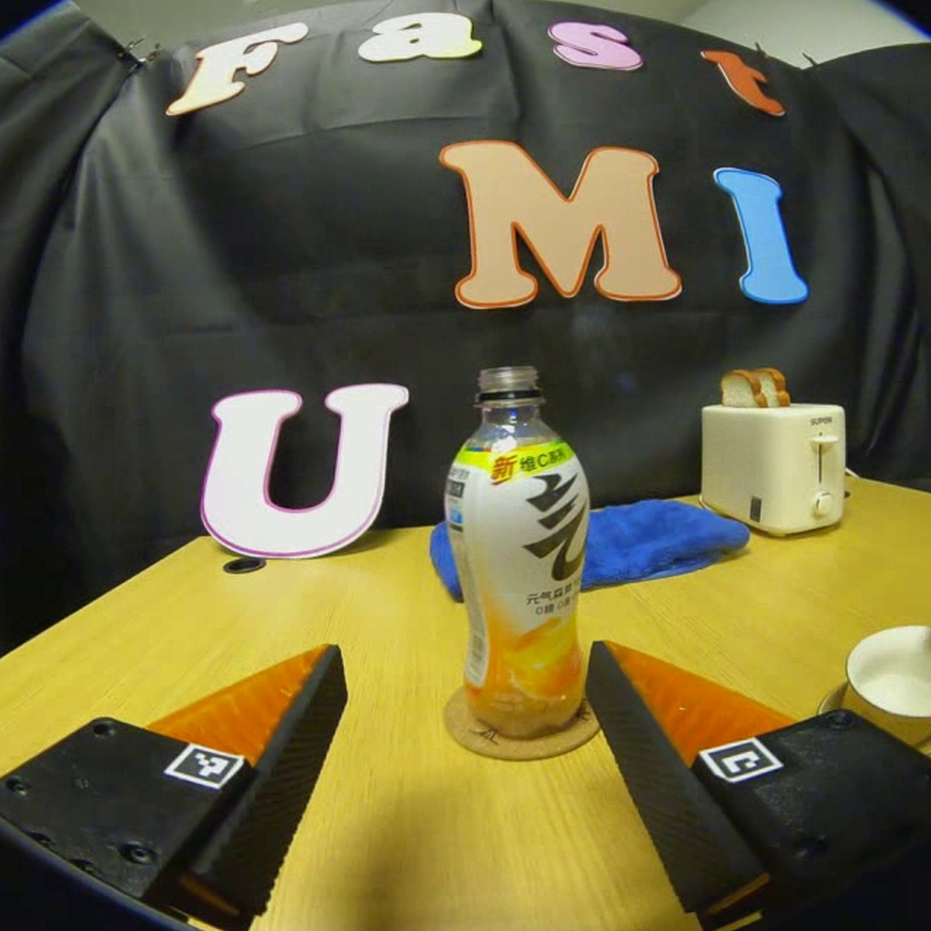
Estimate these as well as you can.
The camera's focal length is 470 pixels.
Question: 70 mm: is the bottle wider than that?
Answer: no

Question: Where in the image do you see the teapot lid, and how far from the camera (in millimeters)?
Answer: not found

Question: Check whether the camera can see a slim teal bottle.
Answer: no

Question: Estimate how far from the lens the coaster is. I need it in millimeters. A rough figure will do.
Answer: 189 mm

